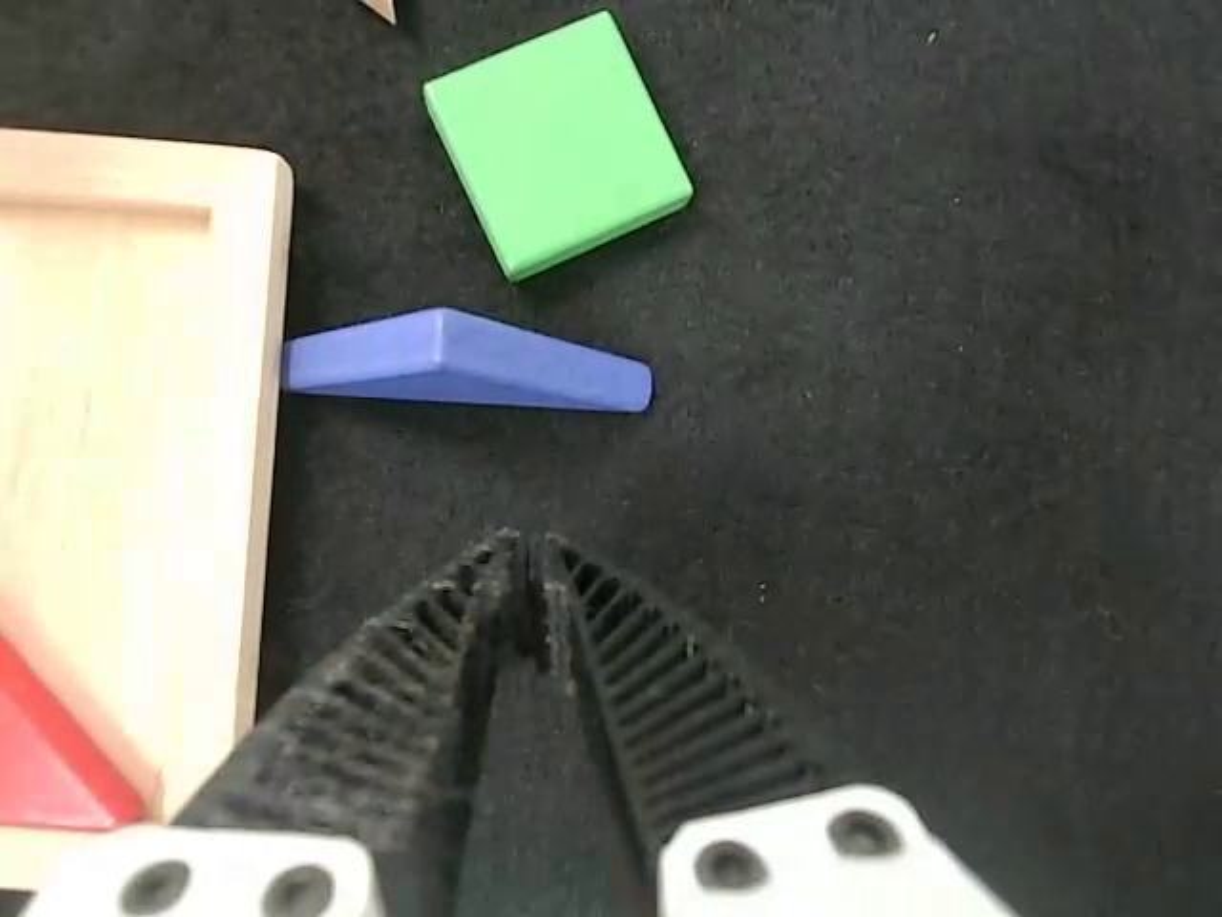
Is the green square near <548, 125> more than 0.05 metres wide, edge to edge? No
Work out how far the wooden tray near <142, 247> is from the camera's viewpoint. Around 0.153 metres
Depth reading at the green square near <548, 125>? Around 0.151 metres
